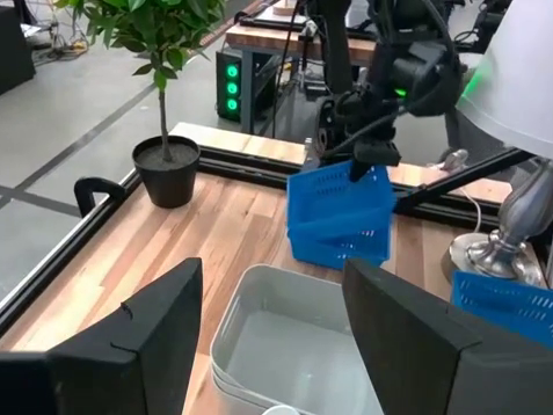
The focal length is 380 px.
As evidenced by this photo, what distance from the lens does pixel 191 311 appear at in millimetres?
86

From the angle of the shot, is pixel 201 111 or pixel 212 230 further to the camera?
pixel 201 111

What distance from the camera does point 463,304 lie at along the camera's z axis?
0.562 m

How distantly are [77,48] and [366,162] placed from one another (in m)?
4.271

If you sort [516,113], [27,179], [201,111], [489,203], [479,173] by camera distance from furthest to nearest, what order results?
[201,111] > [27,179] > [489,203] > [479,173] > [516,113]

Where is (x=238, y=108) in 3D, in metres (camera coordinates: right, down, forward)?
(-0.279, -0.711, 2.690)

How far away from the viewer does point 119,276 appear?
56.4 cm

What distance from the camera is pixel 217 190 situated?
0.751 meters

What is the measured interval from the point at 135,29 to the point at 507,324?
0.659m

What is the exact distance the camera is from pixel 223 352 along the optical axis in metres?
0.410

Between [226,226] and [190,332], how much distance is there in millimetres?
590

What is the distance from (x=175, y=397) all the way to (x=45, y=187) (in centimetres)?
239.4

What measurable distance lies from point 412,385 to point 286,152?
2.619ft

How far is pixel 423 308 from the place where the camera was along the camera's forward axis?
0.075 metres

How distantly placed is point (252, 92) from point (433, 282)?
1.596 metres

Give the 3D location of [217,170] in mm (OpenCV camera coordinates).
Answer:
(-126, -77, 789)

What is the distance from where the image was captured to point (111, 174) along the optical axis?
2.198 meters

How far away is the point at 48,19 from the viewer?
12.714 feet

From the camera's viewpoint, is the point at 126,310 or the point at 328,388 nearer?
the point at 126,310

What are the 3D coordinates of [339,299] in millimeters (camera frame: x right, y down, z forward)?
(71, 107, 440)

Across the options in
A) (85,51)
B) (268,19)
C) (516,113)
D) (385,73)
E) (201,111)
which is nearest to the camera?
(516,113)

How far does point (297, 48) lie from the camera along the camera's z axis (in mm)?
1625

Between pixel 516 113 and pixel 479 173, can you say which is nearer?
pixel 516 113
